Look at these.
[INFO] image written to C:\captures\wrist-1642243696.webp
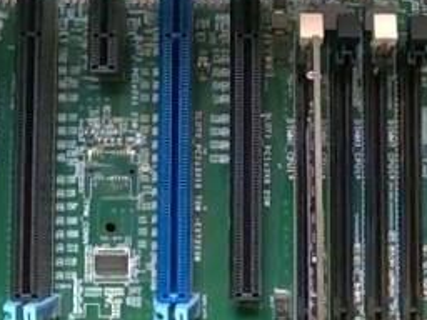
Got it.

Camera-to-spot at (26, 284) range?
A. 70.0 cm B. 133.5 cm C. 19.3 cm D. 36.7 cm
C
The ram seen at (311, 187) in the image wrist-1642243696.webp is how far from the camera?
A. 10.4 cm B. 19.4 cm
B
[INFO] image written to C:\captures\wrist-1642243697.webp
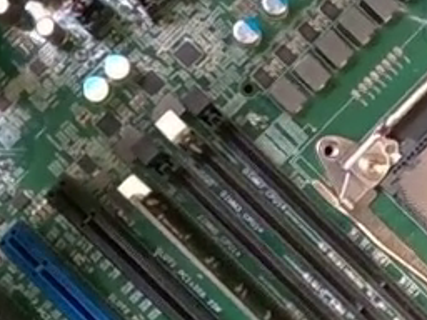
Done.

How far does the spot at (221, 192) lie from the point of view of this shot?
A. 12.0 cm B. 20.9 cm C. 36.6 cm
B
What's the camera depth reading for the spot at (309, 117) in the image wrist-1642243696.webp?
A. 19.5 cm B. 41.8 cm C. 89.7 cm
A
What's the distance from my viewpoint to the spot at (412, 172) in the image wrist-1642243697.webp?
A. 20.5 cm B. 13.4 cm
A
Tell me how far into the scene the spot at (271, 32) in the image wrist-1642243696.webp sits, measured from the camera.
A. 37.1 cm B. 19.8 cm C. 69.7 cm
B
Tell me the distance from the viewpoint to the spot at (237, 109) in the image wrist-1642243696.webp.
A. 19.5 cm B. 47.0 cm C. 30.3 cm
A
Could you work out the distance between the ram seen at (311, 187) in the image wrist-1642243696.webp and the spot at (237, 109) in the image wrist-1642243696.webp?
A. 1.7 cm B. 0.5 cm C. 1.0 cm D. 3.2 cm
D
